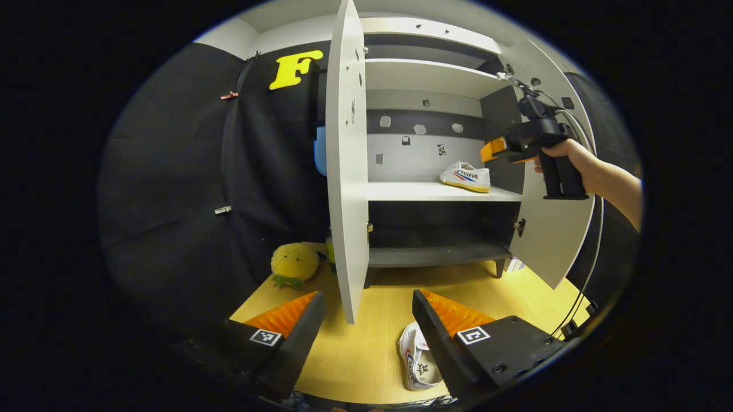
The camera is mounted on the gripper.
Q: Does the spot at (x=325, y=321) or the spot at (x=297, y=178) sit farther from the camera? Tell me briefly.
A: The spot at (x=297, y=178) is the more distant one.
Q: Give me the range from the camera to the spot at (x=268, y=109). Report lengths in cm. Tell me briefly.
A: About 70.5 cm.
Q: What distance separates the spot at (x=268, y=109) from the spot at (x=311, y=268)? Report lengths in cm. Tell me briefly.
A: My estimate is 86.3 cm.
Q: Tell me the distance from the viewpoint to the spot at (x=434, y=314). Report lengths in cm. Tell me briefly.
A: 9.6 cm from the camera.
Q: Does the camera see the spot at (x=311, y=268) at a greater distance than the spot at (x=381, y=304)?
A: yes
